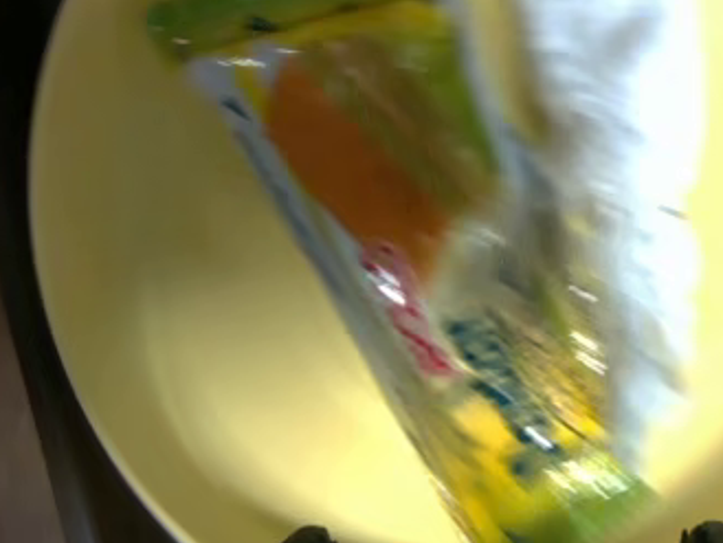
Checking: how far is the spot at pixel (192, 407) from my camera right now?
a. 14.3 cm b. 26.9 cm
a

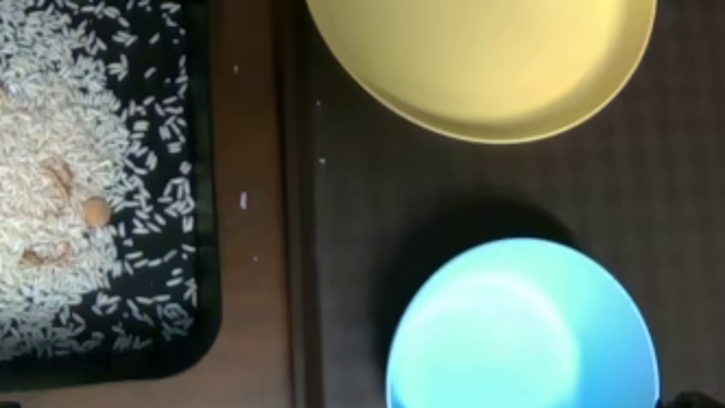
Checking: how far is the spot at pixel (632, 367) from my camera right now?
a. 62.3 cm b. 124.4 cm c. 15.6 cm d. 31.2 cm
d

